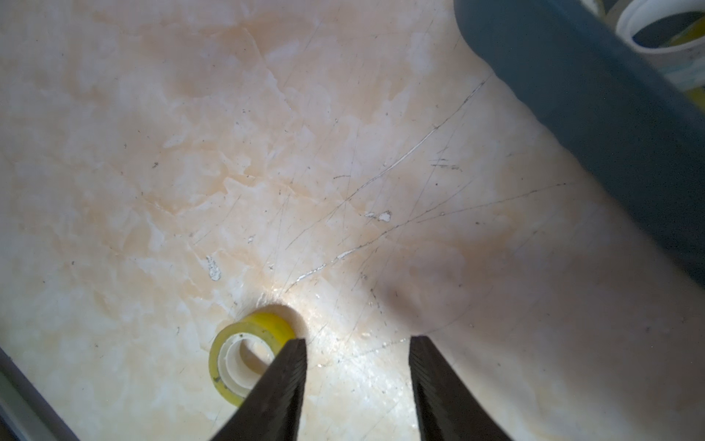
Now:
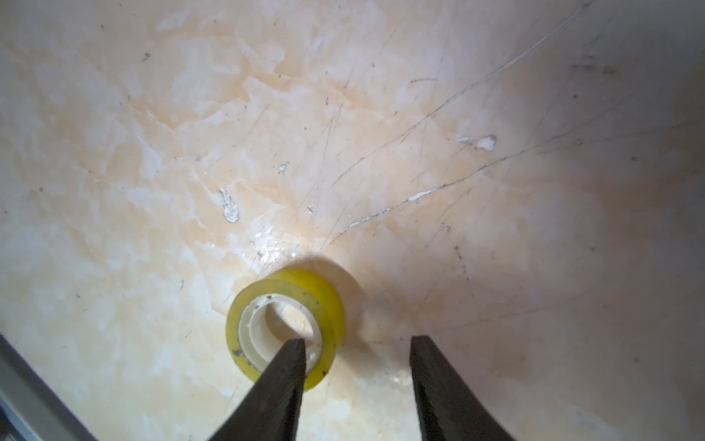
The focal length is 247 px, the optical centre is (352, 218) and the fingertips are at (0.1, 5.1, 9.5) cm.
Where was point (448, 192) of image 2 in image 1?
[363, 251]
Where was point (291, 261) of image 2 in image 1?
[258, 307]
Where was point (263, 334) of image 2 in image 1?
[237, 365]
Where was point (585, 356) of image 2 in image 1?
[465, 364]
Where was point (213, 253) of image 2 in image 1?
[202, 304]
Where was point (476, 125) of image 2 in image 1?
[377, 204]
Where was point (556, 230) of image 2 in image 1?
[435, 273]
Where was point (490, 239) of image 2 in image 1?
[393, 283]
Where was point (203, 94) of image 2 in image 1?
[195, 190]
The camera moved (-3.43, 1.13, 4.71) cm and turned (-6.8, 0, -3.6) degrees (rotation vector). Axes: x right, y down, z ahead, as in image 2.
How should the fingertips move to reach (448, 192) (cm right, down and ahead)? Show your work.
In image 1: (363, 251)
Lens distortion: small
Without the rotation = (363, 251) rotated by (6.8, 0, 3.6) degrees = (362, 222)
Parallax in x = 362 − 448 = -86 px
Pixels from centre = 362 − 352 = 10 px
Depth = (focal length × move right − pixels from centre × move ahead) / parallax = (247 × (-3.43) − 10 × 4.71) / (-86) = (-847.21 − 47.1) / (-86) = -894.31 / (-86) = 10.4 cm
Right of the camera = (x − centre x) × depth / focal length = (448 − 352) × 10.4 / 247 = 4.0 cm
Down from the camera = (y − centre y) × depth / focal length = (192 − 218) × 10.4 / 247 = -1.1 cm
From the fingertips = (right, down, depth) − fingertips = (4.0, -1.1, 10.4) − (0.1, 5.1, 9.5) = (3.9, -6.2, 0.9) cm
Would closing now pinch that exact spot? no
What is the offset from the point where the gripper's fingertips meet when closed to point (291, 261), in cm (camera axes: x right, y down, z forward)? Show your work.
In image 1: (258, 307)
Lens distortion: small
Without the rotation = (258, 307) rotated by (6.8, 0, 3.6) degrees = (257, 269)
Parallax in x = 257 − 291 = -34 px
Pixels from centre = 257 − 352 = -95 px
Depth = (focal length × move right − pixels from centre × move ahead) / parallax = (247 × (-3.43) − (-95) × 4.71) / (-34) = (-847.21 − (-447.45)) / (-34) = -399.76 / (-34) = 11.8 cm
Right of the camera ≈ -2.9 cm
Down from the camera ≈ 1.9 cm
From the fingertips = (right, down, depth) − fingertips = (-2.9, 1.9, 11.8) − (0.1, 5.1, 9.5) = (-3.0, -3.2, 2.3) cm
Would closing now pinch that exact spot? no
